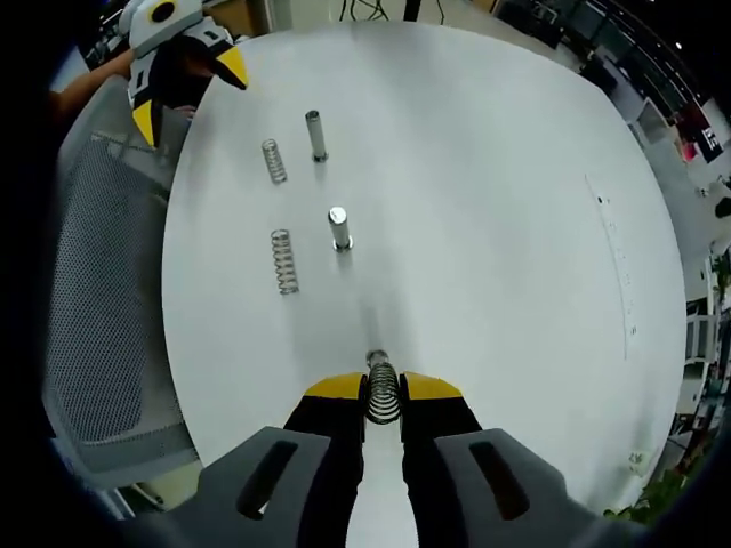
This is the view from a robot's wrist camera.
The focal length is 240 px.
Operator: Compute the depth of the coiled steel spring near (383, 402) in camera coordinates. Use cm. Number only.
Robot: 9.5
Operator: What's the as-the-crow-flies distance from pixel (556, 227) to the coiled steel spring near (383, 402)? Use cm. Number only.
Robot: 26.6
Operator: Nearer to camera: pixel (507, 338), or pixel (556, 227)?
Robot: pixel (507, 338)
Operator: Which is closer to the camera if you compare pixel (418, 387) and pixel (506, 215)?
Robot: pixel (418, 387)
Operator: For the log: distance between pixel (360, 319) and pixel (506, 215)? Use cm. Number only.
Robot: 17.6
Operator: How far is pixel (491, 131) from pixel (426, 252)? Use cm. Number only.
Robot: 19.6
Operator: Find the distance between pixel (426, 252) and the camera. Use cm. Number only.
Robot: 20.1
